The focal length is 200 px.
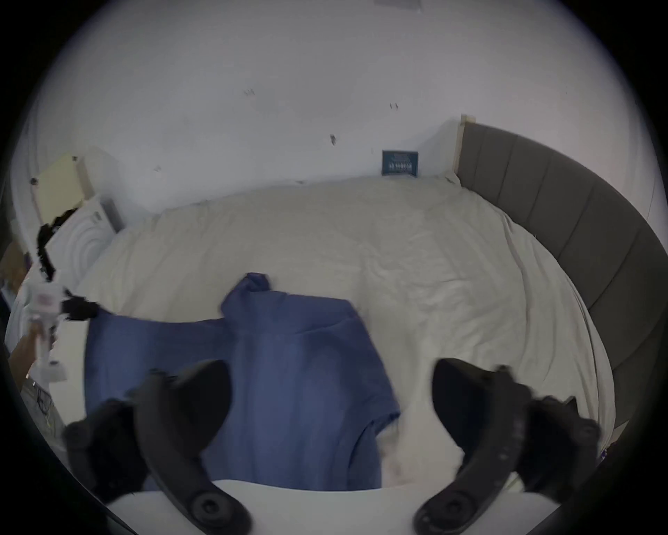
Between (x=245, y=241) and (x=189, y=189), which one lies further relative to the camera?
(x=189, y=189)

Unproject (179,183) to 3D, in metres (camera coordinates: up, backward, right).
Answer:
(0.460, -0.790, -0.843)

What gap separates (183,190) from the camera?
819mm

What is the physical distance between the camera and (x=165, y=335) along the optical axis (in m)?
0.281

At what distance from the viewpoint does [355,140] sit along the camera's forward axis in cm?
74.8

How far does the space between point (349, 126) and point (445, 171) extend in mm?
519

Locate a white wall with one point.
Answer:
(288, 90)

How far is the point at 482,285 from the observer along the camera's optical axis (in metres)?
0.315

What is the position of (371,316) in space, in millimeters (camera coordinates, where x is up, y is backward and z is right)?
(-77, -303, 58)

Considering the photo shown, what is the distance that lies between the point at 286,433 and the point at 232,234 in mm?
517

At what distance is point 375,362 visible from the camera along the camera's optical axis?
24.3 centimetres

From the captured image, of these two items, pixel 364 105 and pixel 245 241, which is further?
pixel 364 105

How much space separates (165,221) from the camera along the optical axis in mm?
699

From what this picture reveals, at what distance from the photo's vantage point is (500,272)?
0.328 m

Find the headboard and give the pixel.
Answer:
(564, 232)

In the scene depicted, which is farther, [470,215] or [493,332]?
[470,215]

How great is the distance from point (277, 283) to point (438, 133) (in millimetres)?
943

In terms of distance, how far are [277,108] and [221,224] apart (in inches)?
21.45

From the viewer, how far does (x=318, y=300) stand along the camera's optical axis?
322 millimetres
